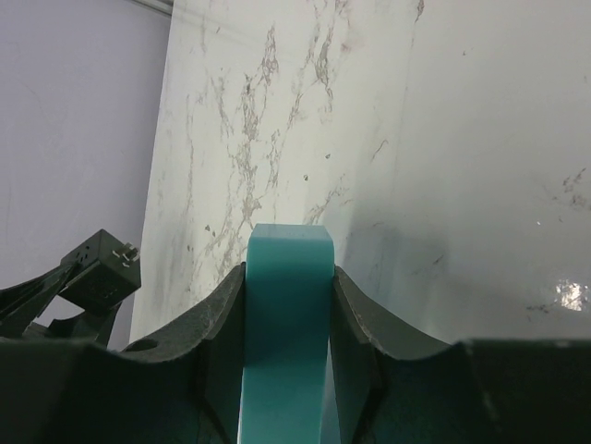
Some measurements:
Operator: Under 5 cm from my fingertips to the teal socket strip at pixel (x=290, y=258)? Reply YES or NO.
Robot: YES
